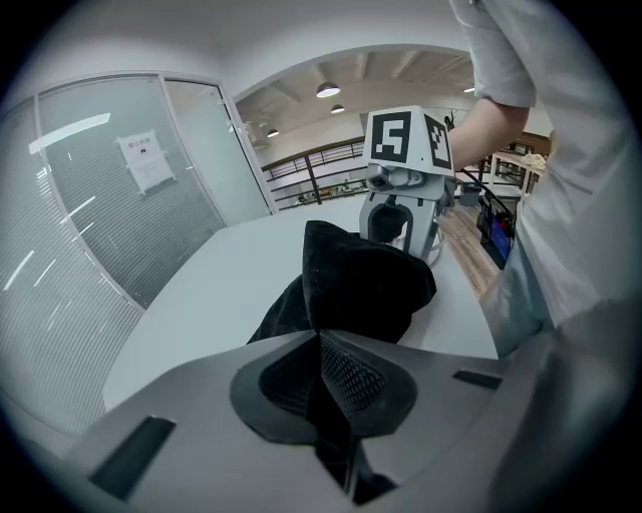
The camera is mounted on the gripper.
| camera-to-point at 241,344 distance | 225 mm |
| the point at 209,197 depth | 1197 mm |
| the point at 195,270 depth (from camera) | 500 mm |
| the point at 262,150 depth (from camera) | 3939 mm |
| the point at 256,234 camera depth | 557 mm |
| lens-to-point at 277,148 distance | 3955 mm |
